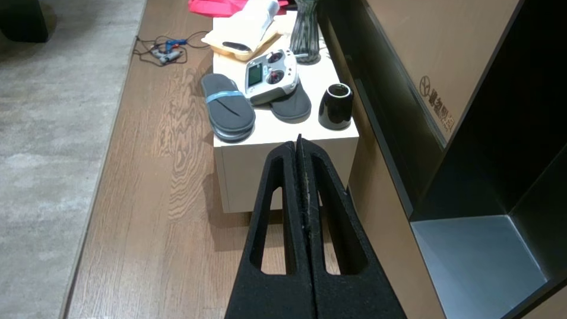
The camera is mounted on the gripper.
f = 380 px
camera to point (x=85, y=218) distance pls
I'd estimate 1.27 m.

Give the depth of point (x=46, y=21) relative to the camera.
The camera is 2.13 m from point (x=46, y=21).

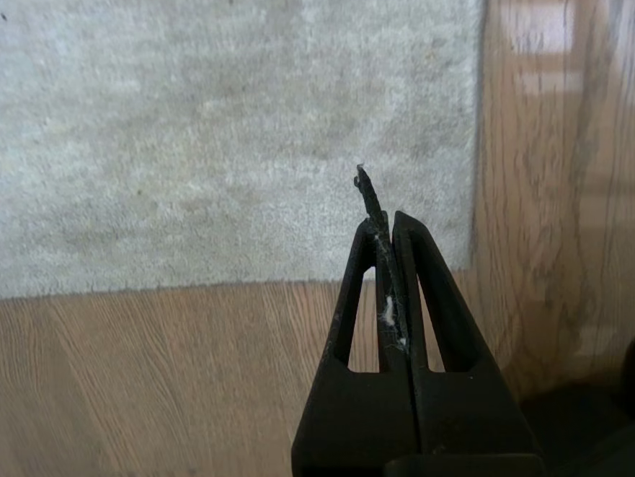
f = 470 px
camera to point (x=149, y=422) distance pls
I'd estimate 0.62 m.

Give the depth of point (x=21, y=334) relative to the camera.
The camera is 0.59 m from point (x=21, y=334).

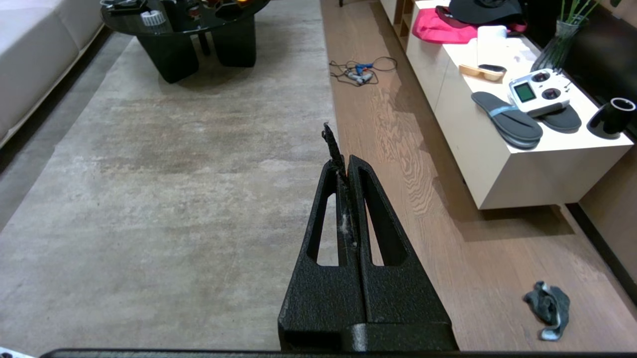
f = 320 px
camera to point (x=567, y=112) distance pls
I'd estimate 1.03 m.

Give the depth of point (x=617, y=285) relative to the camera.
The camera is 1.08 m from point (x=617, y=285).

